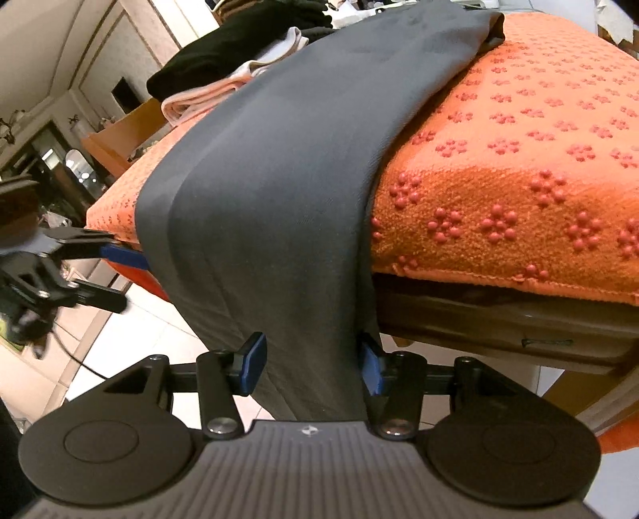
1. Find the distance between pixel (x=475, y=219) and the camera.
The camera is 7.9 cm from pixel (x=475, y=219).
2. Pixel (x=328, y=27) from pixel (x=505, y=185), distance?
Close to 82.4 cm.
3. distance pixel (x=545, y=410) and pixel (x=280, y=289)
Estimated: 10.8 cm.
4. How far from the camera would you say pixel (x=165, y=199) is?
17.9 cm or so.
